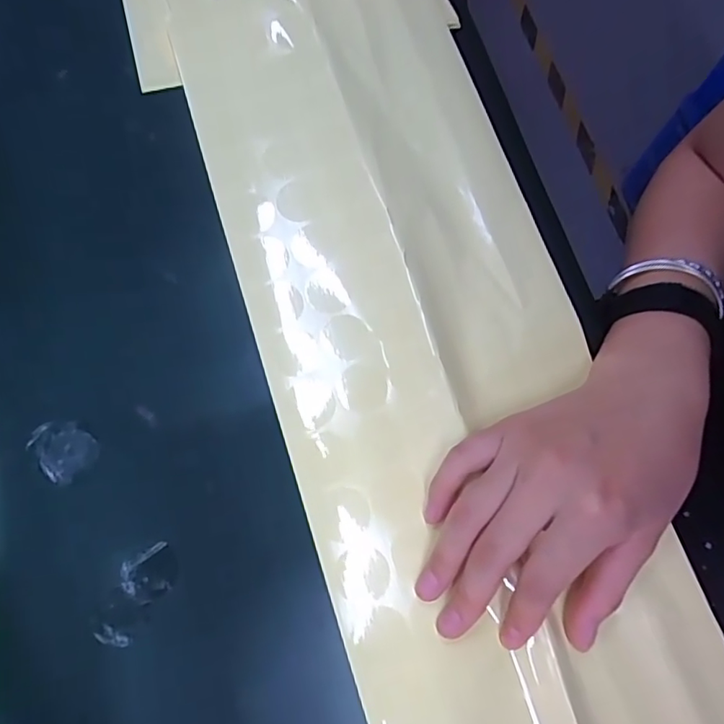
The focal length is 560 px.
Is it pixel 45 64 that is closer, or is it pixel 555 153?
pixel 45 64

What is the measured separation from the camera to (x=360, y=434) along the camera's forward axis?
10.52 inches

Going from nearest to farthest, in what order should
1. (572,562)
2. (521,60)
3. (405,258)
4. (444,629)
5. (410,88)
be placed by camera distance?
1. (572,562)
2. (444,629)
3. (405,258)
4. (410,88)
5. (521,60)

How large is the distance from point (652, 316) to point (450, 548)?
6.13 inches

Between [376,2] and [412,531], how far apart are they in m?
0.317

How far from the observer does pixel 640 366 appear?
258 millimetres

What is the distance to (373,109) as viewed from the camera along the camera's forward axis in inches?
12.74

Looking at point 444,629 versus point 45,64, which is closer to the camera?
point 444,629

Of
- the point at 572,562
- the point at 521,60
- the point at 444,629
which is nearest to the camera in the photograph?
the point at 572,562

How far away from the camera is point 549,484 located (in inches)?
8.83

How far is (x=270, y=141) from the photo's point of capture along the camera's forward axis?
313mm

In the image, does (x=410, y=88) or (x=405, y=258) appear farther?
(x=410, y=88)

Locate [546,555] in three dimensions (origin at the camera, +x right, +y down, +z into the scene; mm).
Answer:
(73, 77, 222)

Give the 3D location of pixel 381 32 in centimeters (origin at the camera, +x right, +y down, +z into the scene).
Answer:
(1.2, -20.3, 34.4)

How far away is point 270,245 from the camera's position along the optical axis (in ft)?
0.965

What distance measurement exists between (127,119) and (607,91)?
1514 millimetres

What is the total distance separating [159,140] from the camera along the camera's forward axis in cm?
32.1

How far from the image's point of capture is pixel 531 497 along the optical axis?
8.95 inches

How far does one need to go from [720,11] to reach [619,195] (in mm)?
683

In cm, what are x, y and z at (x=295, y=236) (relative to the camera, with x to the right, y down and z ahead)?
(-3.5, -6.6, 29.5)

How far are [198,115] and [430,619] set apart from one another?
0.295 metres

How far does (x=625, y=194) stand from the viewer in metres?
1.217

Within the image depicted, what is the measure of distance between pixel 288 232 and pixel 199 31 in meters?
0.142
